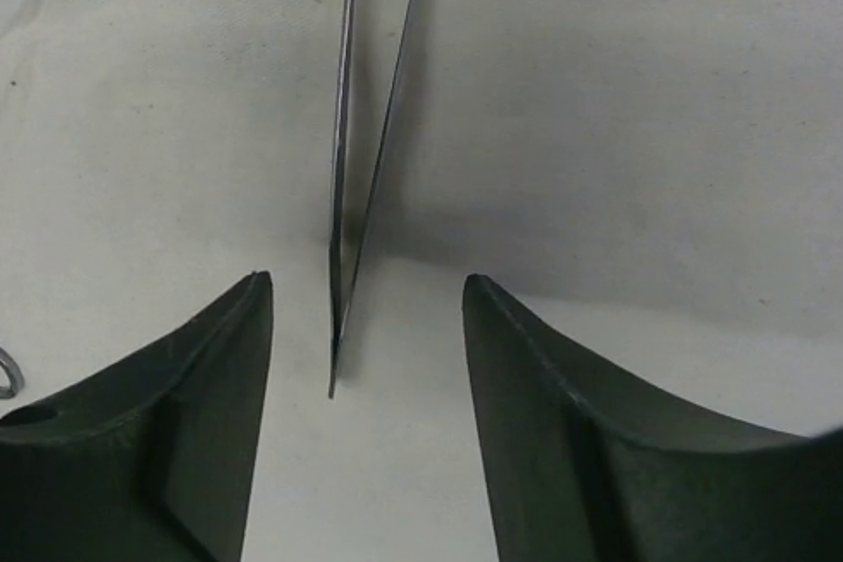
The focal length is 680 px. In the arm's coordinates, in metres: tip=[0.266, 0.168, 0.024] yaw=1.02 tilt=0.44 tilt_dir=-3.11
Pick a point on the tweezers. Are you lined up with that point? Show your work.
Tweezers: pixel (343, 293)
Spot straight below the gripper: (380, 260)
Offset right in the image ≈ -0.010 m
Offset up in the image ≈ -0.011 m
Image right, in the arm's axes = (cos(yaw), sin(yaw)) = (cos(1.02), sin(1.02)) = (0.523, 0.852)
Image up, in the arm's axes = (-sin(yaw), cos(yaw)) = (-0.852, 0.523)
Move = offset right × image right + offset up × image up = -0.010 × (0.523, 0.852) + (-0.011) × (-0.852, 0.523) = (0.004, -0.014) m
Goal = tip + move = (0.266, 0.168) + (0.004, -0.014) = (0.270, 0.154) m
Distance to move = √(0.004² + (-0.014)²) = 0.015 m
Lined up (within 0.02 m)? 0.015 < 0.02, so yes
